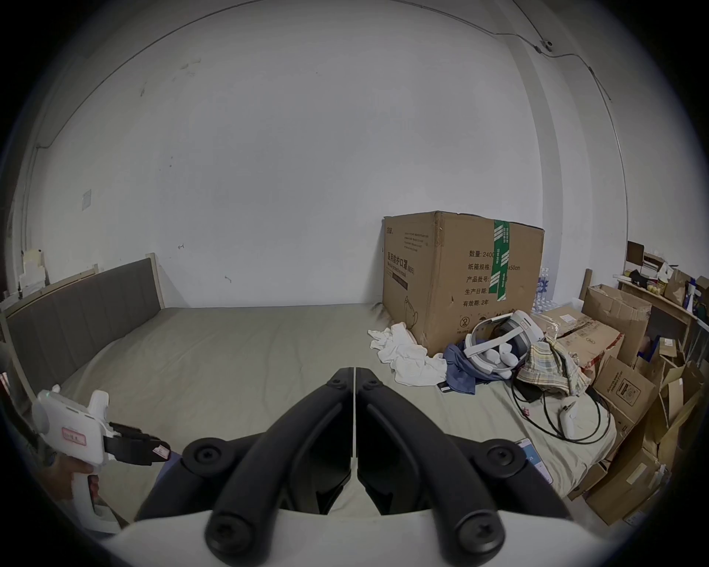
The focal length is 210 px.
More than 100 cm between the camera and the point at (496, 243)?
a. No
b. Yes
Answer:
a.
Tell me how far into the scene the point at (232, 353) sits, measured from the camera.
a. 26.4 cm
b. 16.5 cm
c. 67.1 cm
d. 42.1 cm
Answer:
c.
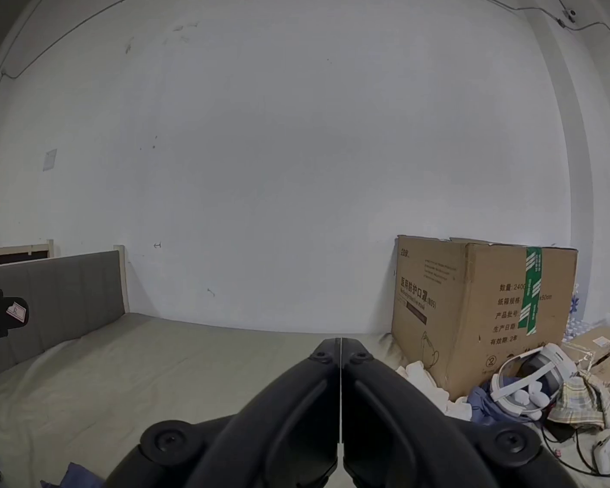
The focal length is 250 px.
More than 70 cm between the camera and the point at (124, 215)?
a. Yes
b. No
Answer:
a.
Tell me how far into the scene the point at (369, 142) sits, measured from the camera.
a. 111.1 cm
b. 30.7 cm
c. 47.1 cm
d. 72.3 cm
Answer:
a.
